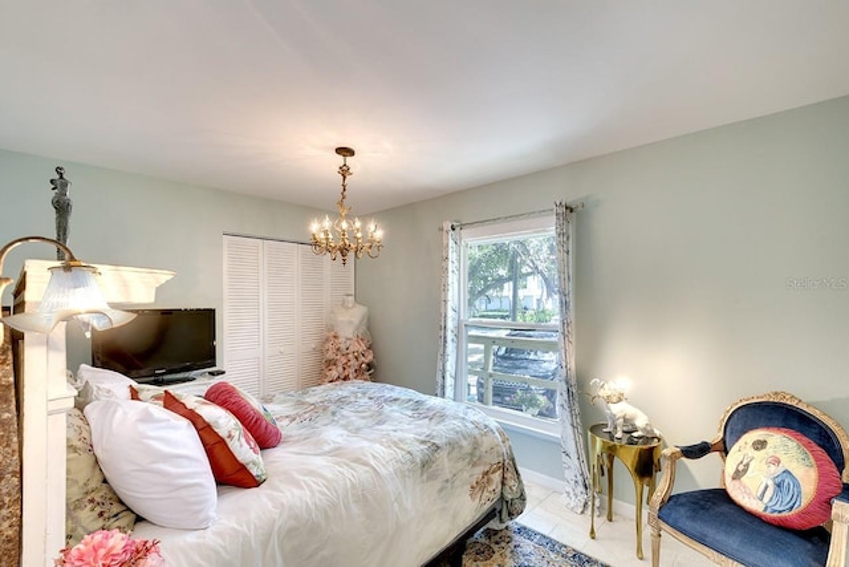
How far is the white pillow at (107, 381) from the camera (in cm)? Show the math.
Endpoints: (78, 369), (138, 384)
Actual size ≈ 28.7 cm
Apparent size = √((138 - 78)² + (384 - 369)²) = 62 px
Focal length ≈ 370 px
Depth = focal length · actual size / apparent size = 370 · 28.7 / 62 = 171.3 cm
